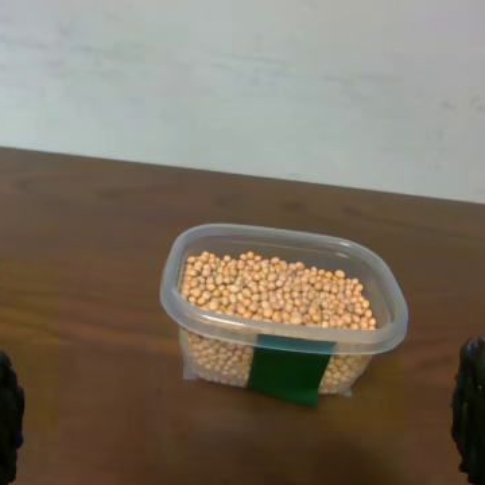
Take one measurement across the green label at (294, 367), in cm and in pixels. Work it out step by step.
Physical size ≈ 4.6 cm
Opposite edges: (254, 357), (323, 374)
Size in pixels = √((323 - 254)² + (374 - 357)²) = 71 px
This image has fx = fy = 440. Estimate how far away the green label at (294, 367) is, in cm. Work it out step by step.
Depth = focal length × physical size / size in pixels = 440 × 4.6 / 71 = 28.5 cm
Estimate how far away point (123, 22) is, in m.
0.526
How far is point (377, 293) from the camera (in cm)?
30.7
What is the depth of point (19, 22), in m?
0.522
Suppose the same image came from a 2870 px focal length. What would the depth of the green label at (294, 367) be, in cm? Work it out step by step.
Depth = focal length × physical size / size in pixels = 2870 × 4.6 / 71 = 185.9 cm
